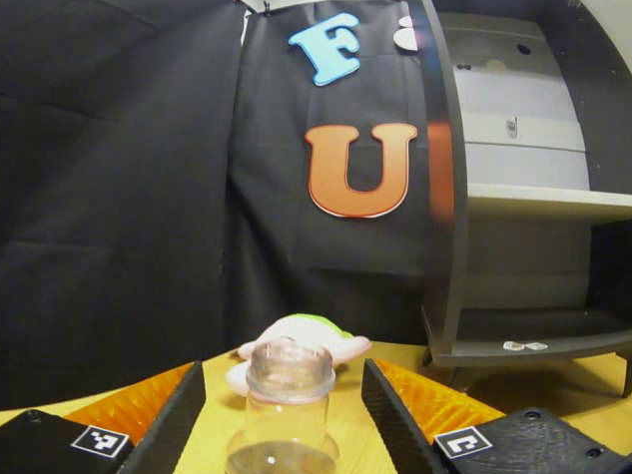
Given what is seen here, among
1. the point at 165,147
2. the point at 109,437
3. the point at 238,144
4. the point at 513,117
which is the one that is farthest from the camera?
the point at 238,144

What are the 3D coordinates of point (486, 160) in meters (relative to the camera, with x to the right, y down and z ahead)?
(0.313, -0.154, 0.507)

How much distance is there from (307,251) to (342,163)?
267 millimetres

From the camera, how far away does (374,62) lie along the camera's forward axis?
77.7 centimetres

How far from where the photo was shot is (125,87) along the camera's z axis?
60.7 cm

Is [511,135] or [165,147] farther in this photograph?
[165,147]

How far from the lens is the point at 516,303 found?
1.529 ft

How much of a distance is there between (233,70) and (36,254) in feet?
2.762

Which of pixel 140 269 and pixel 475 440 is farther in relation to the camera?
pixel 140 269

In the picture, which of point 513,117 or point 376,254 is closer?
point 513,117

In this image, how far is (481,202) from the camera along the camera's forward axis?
29.9 centimetres

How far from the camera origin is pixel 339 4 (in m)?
0.824

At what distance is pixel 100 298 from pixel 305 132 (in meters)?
0.716

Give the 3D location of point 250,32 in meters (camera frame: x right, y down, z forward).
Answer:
(-0.223, -0.832, 0.908)

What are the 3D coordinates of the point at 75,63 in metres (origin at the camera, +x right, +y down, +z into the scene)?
(-0.556, -0.460, 0.479)

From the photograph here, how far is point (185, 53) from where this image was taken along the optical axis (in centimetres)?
72.6

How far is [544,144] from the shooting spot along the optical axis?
1.530 feet

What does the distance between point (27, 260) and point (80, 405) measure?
43.8 cm

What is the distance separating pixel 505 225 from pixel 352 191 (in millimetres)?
385

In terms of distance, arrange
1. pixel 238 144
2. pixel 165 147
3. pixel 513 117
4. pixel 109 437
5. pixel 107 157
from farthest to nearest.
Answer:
pixel 238 144 → pixel 165 147 → pixel 107 157 → pixel 513 117 → pixel 109 437

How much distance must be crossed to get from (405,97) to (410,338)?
0.684m

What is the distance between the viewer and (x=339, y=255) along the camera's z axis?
0.759 metres

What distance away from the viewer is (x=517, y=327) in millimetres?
345
